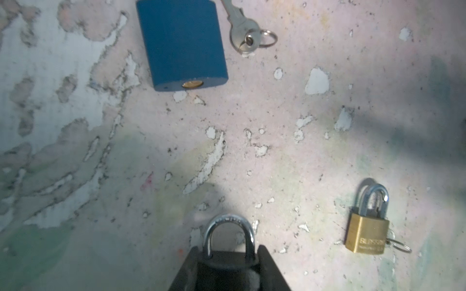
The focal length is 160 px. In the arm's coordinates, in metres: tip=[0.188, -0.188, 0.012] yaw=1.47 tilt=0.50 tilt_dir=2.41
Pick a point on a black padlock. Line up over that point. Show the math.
Black padlock: at (228, 264)
Where the gripper would land: (225, 253)
Error right in the image ≈ -0.002 m
Error up in the image ≈ 0.004 m
Image right, in the arm's axes = (cos(yaw), sin(yaw)) = (cos(1.47), sin(1.47)) = (0.101, 0.995)
Image up, in the arm's axes = (-sin(yaw), cos(yaw)) = (-0.995, 0.101)
Move = error right × image right + error up × image up = -0.002 × (0.101, 0.995) + 0.004 × (-0.995, 0.101) = (-0.004, -0.002) m
Target = tip + move = (0.188, -0.188) + (-0.004, -0.002) = (0.184, -0.190) m
Distance to move = √((-0.004)² + (-0.002)²) = 0.004 m
Lined up already (within 0.02 m)? 0.004 < 0.02, so yes
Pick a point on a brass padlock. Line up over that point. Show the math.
Brass padlock: at (366, 234)
Where the gripper would land: (225, 253)
Error right in the image ≈ 0.113 m
Error up in the image ≈ -0.006 m, after correcting for the viewing angle (in raw pixels, the point is above the landing spot)
Image right, in the arm's axes = (cos(yaw), sin(yaw)) = (cos(1.47), sin(1.47)) = (0.101, 0.995)
Image up, in the arm's axes = (-sin(yaw), cos(yaw)) = (-0.995, 0.101)
Move = error right × image right + error up × image up = 0.113 × (0.101, 0.995) + (-0.006) × (-0.995, 0.101) = (0.017, 0.112) m
Target = tip + move = (0.188, -0.188) + (0.017, 0.112) = (0.205, -0.076) m
Distance to move = √(0.017² + 0.112²) = 0.113 m
Lined up already (within 0.02 m)? 0.113 ≥ 0.02, so no
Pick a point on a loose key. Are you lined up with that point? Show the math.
Loose key: at (243, 33)
Where the gripper would land: (225, 253)
Error right in the image ≈ 0.015 m
Error up in the image ≈ 0.121 m
Image right, in the arm's axes = (cos(yaw), sin(yaw)) = (cos(1.47), sin(1.47)) = (0.101, 0.995)
Image up, in the arm's axes = (-sin(yaw), cos(yaw)) = (-0.995, 0.101)
Move = error right × image right + error up × image up = 0.015 × (0.101, 0.995) + 0.121 × (-0.995, 0.101) = (-0.119, 0.027) m
Target = tip + move = (0.188, -0.188) + (-0.119, 0.027) = (0.069, -0.161) m
Distance to move = √((-0.119)² + 0.027²) = 0.122 m
Lined up (within 0.02 m)? 0.122 ≥ 0.02, so no
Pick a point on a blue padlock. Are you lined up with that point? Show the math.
Blue padlock: at (181, 42)
Where the gripper would land: (225, 253)
Error right in the image ≈ -0.022 m
Error up in the image ≈ 0.102 m
Image right, in the arm's axes = (cos(yaw), sin(yaw)) = (cos(1.47), sin(1.47)) = (0.101, 0.995)
Image up, in the arm's axes = (-sin(yaw), cos(yaw)) = (-0.995, 0.101)
Move = error right × image right + error up × image up = -0.022 × (0.101, 0.995) + 0.102 × (-0.995, 0.101) = (-0.104, -0.012) m
Target = tip + move = (0.188, -0.188) + (-0.104, -0.012) = (0.084, -0.200) m
Distance to move = √((-0.104)² + (-0.012)²) = 0.105 m
Lined up (within 0.02 m)? 0.105 ≥ 0.02, so no
